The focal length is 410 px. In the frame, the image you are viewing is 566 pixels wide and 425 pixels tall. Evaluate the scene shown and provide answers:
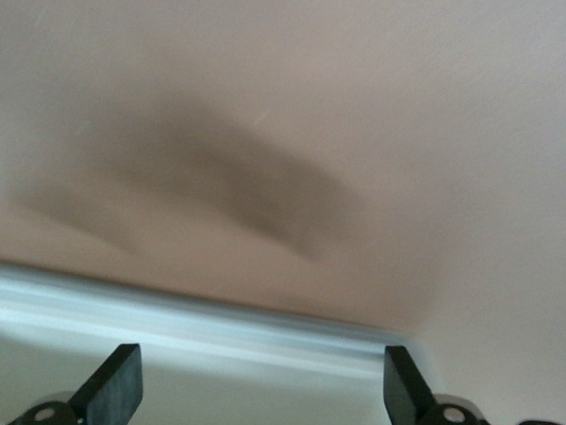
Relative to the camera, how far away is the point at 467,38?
0.495ft

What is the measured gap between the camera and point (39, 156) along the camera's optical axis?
195 millimetres

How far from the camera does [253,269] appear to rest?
22.2 centimetres

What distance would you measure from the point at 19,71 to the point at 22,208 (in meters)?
0.07

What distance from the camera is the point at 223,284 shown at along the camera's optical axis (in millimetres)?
230

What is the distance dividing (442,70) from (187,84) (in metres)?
0.10

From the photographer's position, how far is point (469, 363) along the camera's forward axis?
0.25m

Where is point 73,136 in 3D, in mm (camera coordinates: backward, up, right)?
(-187, 35, -95)

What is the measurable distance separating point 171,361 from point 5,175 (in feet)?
0.43

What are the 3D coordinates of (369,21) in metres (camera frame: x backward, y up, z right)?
(-0.151, 0.070, 0.032)

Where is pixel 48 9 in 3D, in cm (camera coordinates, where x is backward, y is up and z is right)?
(-15.8, 7.8, -9.0)

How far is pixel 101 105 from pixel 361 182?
0.392 ft

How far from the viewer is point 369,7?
148mm

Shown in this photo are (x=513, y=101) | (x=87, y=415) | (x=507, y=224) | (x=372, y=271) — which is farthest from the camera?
(x=372, y=271)

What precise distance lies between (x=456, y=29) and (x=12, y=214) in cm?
22.7

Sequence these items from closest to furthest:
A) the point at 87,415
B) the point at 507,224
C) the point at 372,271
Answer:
the point at 87,415, the point at 507,224, the point at 372,271

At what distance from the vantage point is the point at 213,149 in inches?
7.29

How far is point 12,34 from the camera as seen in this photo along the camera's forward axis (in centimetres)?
16.5

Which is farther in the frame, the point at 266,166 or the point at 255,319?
the point at 255,319

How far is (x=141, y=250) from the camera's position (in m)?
0.22

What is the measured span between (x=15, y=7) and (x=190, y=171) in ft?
0.30
